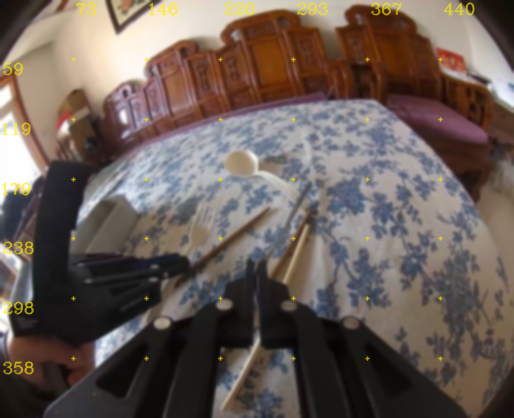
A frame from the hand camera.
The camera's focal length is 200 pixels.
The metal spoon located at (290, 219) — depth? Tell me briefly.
That's 21.8 cm.
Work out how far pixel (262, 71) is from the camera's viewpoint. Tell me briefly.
Roughly 98.5 cm from the viewpoint.
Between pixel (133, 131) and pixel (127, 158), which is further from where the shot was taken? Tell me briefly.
Pixel (133, 131), it's more distant.
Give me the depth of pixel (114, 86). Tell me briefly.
Maybe 120.3 cm.
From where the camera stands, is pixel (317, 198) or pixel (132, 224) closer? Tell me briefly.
Looks like pixel (317, 198).
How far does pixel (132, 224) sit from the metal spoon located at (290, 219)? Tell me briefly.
It's about 27.5 cm.
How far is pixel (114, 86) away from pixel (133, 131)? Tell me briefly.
~56.5 cm
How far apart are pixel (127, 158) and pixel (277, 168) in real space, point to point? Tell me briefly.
They're about 74.1 cm apart.
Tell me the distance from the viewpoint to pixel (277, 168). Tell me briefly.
The depth is 30.3 cm.
